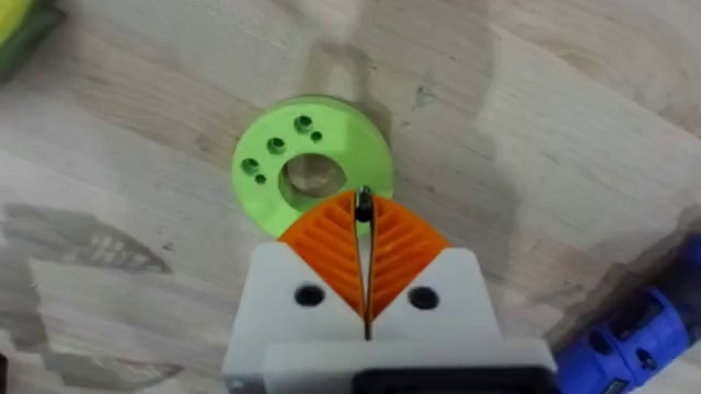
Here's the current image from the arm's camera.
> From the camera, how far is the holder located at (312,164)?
About 23.1 cm.
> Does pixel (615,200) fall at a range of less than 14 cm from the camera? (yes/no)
No.
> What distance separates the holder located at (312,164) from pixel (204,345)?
About 18.4 cm.
